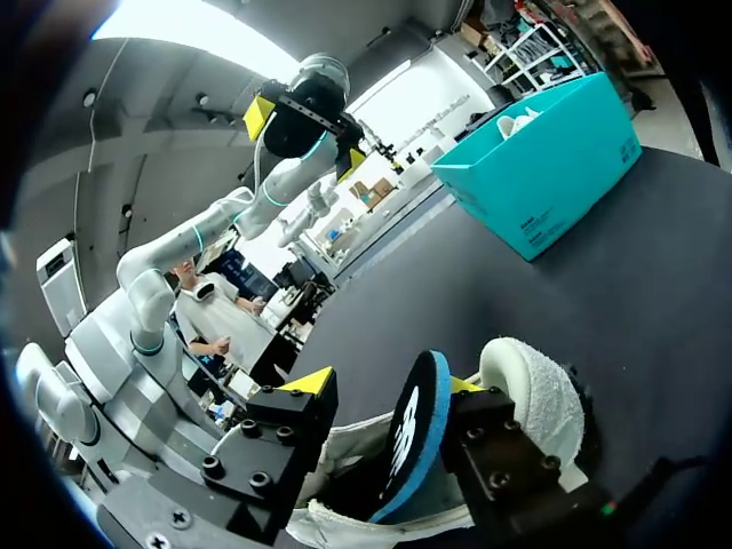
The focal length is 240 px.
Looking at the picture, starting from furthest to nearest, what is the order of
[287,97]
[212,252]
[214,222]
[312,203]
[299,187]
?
[212,252] → [312,203] → [214,222] → [299,187] → [287,97]

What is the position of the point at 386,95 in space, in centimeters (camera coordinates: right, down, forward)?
(8.1, -347.1, 349.7)

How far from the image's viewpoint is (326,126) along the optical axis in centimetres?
23.7

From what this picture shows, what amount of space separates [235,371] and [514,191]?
4550 mm

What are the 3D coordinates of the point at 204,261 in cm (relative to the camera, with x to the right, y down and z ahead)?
(-357.6, -41.2, 387.6)

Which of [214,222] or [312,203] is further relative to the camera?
[312,203]

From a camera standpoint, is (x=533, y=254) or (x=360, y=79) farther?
(x=360, y=79)

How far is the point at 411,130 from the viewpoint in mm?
3741

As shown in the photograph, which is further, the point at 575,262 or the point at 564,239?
the point at 564,239

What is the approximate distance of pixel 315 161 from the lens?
0.433 meters

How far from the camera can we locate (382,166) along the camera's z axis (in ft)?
13.342

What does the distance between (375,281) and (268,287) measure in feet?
8.082

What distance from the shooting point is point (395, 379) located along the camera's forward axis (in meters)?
0.301

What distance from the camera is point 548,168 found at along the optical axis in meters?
0.201

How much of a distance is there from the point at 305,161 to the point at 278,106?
0.250m

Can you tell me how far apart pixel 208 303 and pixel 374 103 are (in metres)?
4.301

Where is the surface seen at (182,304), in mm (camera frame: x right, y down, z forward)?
(-1334, 154, 1197)

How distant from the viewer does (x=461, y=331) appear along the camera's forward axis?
276 millimetres

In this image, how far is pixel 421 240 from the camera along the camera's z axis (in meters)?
0.649

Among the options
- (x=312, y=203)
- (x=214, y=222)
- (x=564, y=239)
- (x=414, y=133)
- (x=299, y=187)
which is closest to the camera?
(x=564, y=239)

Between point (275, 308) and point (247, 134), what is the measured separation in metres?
3.770

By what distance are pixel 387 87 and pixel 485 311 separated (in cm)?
483.9

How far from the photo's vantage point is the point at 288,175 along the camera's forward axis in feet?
1.567
